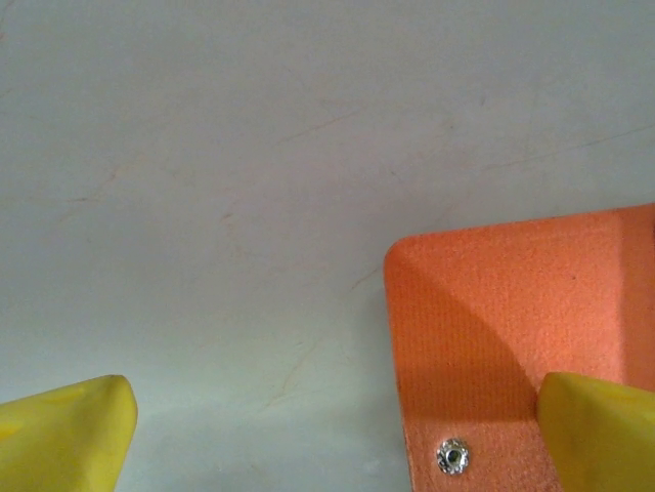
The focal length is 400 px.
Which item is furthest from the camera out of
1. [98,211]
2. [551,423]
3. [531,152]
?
[98,211]

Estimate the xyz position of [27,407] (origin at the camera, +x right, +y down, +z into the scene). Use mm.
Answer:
(-57, 31, 75)

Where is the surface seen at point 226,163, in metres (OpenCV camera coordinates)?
(-0.032, -0.026, 0.126)

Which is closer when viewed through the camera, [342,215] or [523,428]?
[523,428]

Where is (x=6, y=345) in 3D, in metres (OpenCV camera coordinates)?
(-0.114, 0.036, 0.142)

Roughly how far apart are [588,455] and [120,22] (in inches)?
6.81

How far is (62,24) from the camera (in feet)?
0.442

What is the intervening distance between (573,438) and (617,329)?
1.24 inches

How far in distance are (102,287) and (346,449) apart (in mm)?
95

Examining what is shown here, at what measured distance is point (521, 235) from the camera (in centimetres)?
9.9

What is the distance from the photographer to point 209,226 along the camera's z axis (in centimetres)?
12.7

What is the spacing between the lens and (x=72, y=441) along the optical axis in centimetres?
7.4

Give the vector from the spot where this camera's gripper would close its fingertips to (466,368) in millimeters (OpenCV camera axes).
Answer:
(32, -5, 5)

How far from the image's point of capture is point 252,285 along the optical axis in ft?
0.412

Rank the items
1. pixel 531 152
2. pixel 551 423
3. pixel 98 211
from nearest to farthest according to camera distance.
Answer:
pixel 551 423 → pixel 531 152 → pixel 98 211

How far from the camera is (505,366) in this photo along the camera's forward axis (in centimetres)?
9.8

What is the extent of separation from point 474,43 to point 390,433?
0.115 m

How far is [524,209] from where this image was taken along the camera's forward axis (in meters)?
0.111

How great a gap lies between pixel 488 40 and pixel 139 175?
11.4 cm

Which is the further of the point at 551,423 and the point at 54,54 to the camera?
the point at 54,54

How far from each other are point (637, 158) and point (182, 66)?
0.444ft

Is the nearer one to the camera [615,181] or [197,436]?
[615,181]

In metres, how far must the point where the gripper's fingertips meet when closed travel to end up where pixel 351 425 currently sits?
0.034

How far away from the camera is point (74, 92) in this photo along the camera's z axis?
135 mm

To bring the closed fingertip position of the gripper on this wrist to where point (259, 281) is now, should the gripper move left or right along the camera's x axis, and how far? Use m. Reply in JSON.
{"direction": "left", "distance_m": 0.023}

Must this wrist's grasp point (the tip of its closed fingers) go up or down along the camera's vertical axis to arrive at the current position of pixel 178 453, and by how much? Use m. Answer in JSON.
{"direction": "down", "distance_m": 0.033}

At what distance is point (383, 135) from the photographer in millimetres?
118
